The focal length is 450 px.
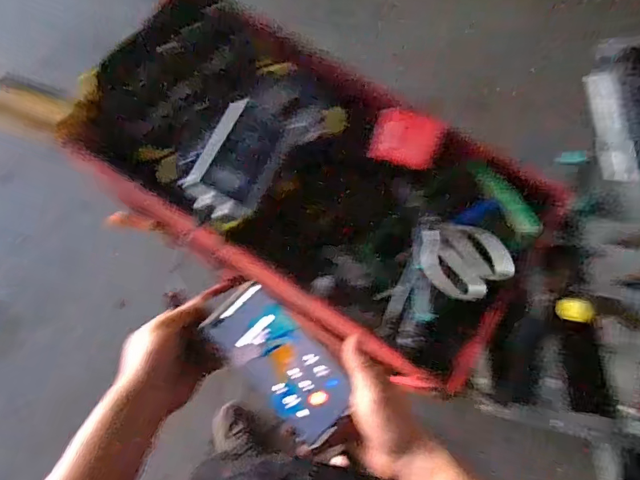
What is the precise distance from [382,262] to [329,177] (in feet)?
0.490

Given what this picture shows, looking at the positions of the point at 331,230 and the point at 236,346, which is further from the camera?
the point at 331,230

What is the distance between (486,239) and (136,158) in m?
0.529

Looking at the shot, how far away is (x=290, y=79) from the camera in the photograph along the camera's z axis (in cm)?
68.2

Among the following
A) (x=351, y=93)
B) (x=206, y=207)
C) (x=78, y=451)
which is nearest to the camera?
(x=78, y=451)

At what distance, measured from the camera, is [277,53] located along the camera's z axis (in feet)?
2.255

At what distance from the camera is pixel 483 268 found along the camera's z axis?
63.5 centimetres

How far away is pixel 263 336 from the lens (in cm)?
45.1

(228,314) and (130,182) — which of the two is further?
(130,182)

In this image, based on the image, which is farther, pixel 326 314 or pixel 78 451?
pixel 326 314

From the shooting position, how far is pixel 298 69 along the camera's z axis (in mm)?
686

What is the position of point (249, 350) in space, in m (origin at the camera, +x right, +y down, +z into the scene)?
(-0.072, 0.113, 0.445)

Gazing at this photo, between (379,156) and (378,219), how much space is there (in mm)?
93

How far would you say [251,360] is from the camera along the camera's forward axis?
0.444 m

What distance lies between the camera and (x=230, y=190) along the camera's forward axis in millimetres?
634

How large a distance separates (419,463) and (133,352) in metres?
0.290

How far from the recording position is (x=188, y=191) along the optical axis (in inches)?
25.07

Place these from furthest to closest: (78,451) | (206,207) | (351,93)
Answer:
(351,93) → (206,207) → (78,451)

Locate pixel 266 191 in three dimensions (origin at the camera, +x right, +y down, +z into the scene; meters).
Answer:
(-0.079, -0.069, 0.653)

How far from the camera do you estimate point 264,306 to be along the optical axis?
0.461 metres

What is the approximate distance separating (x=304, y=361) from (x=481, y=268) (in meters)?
0.315

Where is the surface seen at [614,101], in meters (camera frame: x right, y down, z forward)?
(0.478, -0.224, 0.792)
